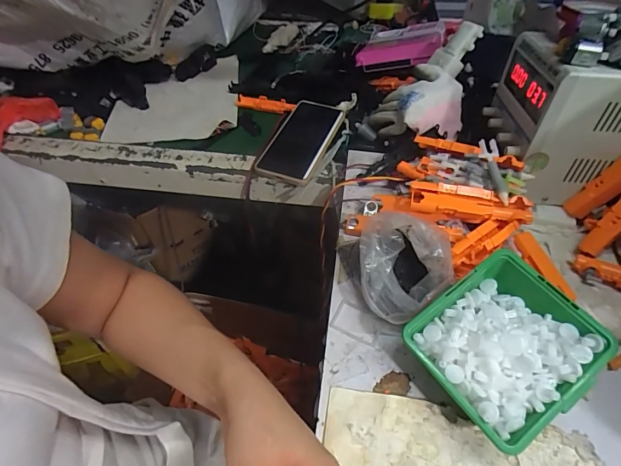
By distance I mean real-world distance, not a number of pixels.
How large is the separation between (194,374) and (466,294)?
0.751ft

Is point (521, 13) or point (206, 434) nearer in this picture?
point (206, 434)

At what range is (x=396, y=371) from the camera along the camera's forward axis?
1.080ft

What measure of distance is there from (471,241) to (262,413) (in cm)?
24.8

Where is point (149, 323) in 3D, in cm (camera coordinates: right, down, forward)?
(-13.9, 7.8, 32.9)

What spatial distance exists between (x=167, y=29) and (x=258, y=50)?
200 mm

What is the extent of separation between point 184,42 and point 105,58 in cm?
13.4

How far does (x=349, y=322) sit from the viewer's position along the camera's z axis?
35.6 cm

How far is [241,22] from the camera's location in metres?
0.77

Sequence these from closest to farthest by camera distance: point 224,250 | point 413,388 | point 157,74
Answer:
point 413,388 → point 157,74 → point 224,250

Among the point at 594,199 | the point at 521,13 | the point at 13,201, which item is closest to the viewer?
the point at 13,201

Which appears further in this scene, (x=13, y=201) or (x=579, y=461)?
(x=579, y=461)

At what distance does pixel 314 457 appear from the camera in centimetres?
22.5

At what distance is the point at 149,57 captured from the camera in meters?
0.64

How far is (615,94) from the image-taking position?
13.39 inches

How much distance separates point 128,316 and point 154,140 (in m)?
0.32

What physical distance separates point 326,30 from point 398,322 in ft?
2.34

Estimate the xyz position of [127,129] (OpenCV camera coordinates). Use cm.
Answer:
(-28.4, -16.1, 59.0)

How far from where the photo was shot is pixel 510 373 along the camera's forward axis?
280mm

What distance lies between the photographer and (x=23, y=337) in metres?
0.23

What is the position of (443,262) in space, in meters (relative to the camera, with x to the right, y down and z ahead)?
(0.120, 0.026, 0.341)

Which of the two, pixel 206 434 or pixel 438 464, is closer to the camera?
pixel 438 464

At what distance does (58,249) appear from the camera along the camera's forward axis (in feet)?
0.89
